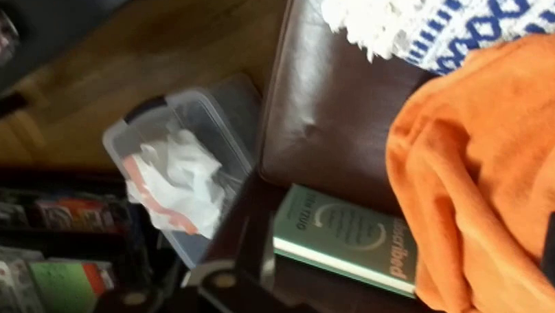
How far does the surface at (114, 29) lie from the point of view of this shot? 144.4 centimeters.
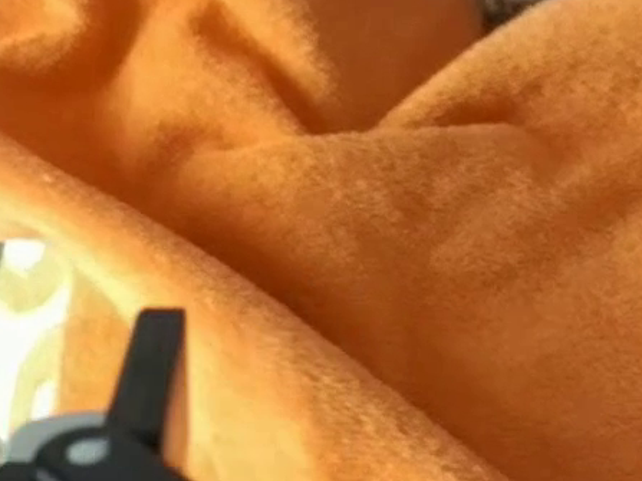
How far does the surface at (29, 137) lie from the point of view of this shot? 37.2 centimeters.
